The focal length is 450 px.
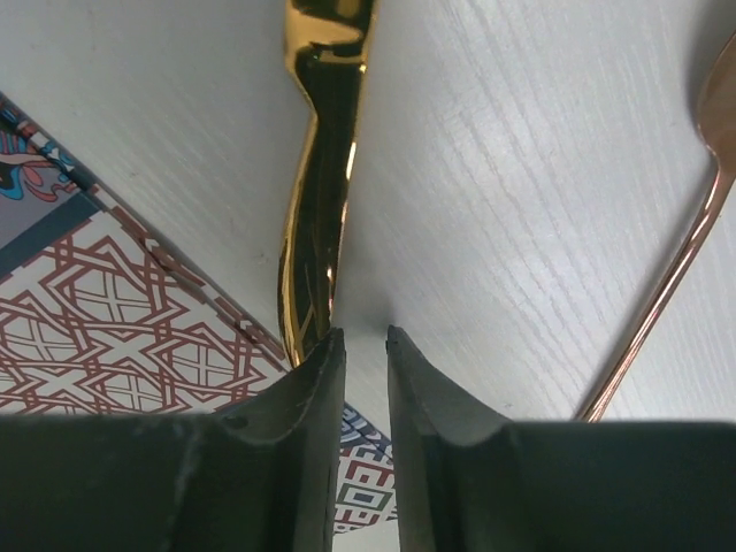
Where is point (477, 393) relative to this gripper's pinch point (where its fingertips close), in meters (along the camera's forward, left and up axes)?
(0.025, -0.044, -0.026)

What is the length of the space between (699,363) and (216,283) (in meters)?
0.17

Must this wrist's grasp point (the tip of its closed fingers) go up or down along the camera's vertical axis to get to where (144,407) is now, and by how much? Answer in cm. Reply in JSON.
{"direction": "down", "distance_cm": 3.3}

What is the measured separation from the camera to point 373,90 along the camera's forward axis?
103 millimetres

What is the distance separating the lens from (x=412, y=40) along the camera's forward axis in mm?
97

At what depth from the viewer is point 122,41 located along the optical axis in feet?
0.32

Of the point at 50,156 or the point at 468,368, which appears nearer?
the point at 50,156

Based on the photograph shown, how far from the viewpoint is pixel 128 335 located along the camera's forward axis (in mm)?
149

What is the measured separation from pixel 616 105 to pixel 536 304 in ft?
0.21

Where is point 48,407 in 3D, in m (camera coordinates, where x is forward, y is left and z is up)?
(0.178, 0.128, -0.050)

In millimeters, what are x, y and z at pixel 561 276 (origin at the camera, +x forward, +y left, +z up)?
(138, -59, 2)

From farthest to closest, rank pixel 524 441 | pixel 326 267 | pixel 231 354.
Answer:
pixel 231 354 → pixel 326 267 → pixel 524 441

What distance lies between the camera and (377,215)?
0.12 m

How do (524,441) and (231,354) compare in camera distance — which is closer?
(524,441)

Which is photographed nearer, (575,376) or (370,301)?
(370,301)

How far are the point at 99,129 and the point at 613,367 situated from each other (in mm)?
180

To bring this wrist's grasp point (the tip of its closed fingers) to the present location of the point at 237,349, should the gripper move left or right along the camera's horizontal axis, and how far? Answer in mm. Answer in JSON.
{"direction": "left", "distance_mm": 43}

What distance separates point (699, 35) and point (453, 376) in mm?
121

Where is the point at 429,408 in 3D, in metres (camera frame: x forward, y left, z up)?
(0.081, -0.011, -0.023)

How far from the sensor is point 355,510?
23.7 centimetres

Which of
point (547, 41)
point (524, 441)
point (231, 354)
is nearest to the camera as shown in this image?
point (524, 441)

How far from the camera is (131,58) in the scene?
3.86 inches

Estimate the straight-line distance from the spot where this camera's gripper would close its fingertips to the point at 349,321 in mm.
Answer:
7

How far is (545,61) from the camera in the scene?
0.326 ft

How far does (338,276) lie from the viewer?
0.14 meters

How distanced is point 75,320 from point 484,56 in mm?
143

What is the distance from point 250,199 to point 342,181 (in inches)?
1.02
